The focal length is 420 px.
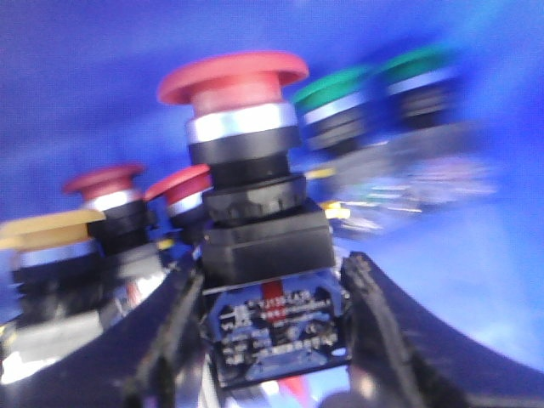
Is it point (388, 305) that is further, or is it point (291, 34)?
point (291, 34)

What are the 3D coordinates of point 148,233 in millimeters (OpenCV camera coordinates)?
(-60, 23, 200)

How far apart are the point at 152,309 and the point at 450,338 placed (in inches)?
2.21

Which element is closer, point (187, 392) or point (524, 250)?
point (187, 392)

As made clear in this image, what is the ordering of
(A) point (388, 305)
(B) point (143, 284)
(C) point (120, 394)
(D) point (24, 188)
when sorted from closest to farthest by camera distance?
1. (C) point (120, 394)
2. (A) point (388, 305)
3. (B) point (143, 284)
4. (D) point (24, 188)

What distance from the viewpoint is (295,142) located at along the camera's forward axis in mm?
110

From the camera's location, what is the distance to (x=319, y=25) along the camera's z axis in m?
0.177

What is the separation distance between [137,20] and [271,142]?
0.075m

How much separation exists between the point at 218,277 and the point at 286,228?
0.022m

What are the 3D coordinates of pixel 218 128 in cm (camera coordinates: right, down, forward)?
(-1.3, -1.4, 10.2)

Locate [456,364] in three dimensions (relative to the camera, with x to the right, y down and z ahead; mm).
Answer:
(28, 28, 65)

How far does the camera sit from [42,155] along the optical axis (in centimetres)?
21.6

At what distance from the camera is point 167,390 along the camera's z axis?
0.248 feet

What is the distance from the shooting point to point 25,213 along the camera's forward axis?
0.217m

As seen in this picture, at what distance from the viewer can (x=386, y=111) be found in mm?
217

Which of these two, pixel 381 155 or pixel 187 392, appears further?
pixel 381 155

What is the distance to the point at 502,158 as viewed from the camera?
20.0 centimetres

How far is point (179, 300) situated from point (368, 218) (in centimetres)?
13.4

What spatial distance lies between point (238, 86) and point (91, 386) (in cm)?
7.0

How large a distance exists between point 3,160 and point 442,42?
0.746 feet

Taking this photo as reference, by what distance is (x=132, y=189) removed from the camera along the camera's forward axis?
0.197m

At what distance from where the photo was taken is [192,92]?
4.14 inches

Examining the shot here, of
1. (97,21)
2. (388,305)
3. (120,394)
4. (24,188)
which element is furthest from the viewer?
(24,188)
